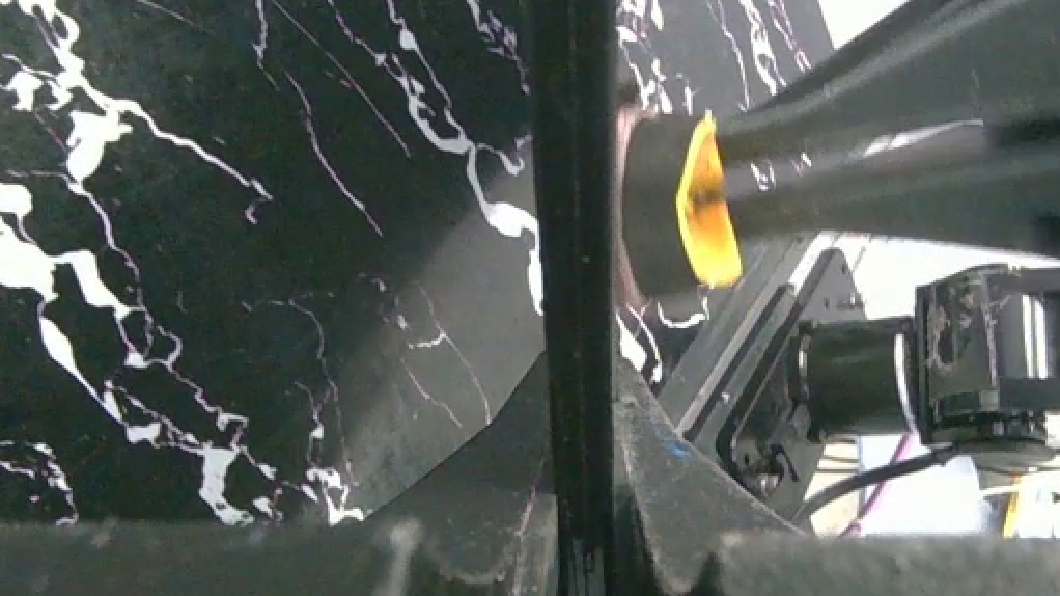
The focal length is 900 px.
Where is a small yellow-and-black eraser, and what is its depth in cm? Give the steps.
Location: (677, 229)
Edge pixels: (657, 117), (689, 290)
Size in pixels = sqrt((689 - 657)**2 + (290 - 117)**2) = 176 px
True size ~ 3.1 cm
Distance from the camera = focal length * true size / size in pixels = 900 * 3.1 / 176 = 15.9 cm
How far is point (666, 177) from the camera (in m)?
0.154
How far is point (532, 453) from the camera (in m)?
0.096
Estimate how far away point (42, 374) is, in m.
0.191
